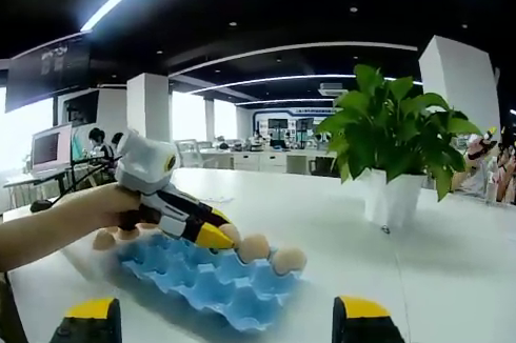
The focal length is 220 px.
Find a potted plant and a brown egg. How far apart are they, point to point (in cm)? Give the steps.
Potted plant: at (388, 132), depth ~ 33.2 cm
Brown egg: at (255, 247), depth ~ 27.8 cm
Gap in the image plane ~ 33.3 cm
Depth gap = 33.2 - 27.8 = 5.4 cm
Distance = sqrt(gap in the image plane**2 + depth gap**2) = sqrt(33.3**2 + 5.4**2) = 33.7 cm
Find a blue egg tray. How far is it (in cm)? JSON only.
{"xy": [247, 294], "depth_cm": 21.2}
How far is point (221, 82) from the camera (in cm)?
521.9
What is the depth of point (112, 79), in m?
3.990
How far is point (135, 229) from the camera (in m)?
0.344
